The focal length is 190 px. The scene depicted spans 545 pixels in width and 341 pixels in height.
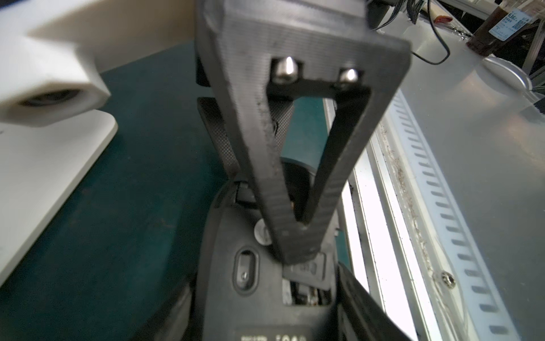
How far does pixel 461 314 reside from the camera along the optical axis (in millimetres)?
134

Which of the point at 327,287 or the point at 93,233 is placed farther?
the point at 93,233

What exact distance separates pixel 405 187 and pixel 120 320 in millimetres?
231

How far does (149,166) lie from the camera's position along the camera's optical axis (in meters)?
0.130

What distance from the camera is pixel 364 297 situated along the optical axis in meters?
0.069

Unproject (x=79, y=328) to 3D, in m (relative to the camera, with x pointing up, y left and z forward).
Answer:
(-0.068, 0.085, 0.085)

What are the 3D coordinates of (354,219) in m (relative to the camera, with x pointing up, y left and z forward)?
(-0.041, -0.068, 0.154)

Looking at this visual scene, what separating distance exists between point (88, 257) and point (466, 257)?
0.887 ft

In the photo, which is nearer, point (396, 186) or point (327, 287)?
point (327, 287)

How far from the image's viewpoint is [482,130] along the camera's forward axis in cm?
29.8

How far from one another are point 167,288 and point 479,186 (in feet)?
1.065

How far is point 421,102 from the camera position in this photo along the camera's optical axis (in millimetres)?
289

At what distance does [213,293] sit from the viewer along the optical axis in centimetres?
6.4

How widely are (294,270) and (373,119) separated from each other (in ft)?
0.184

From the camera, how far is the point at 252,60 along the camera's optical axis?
0.049 metres

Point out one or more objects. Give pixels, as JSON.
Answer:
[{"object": "black mouse", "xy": [233, 236]}]

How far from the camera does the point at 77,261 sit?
9.6cm

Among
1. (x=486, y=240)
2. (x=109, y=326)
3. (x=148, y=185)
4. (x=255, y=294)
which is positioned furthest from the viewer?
(x=486, y=240)
